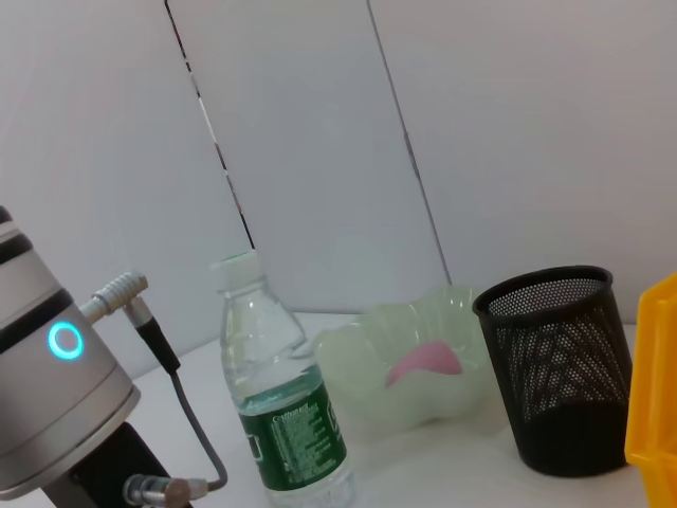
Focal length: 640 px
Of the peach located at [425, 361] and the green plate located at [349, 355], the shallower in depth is the peach.
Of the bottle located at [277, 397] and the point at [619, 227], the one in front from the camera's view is the bottle located at [277, 397].
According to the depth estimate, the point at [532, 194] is 587 mm from the camera.
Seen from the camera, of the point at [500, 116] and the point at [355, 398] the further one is the point at [500, 116].
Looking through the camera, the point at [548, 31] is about 522 mm away.
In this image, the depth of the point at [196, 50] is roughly 934 mm.
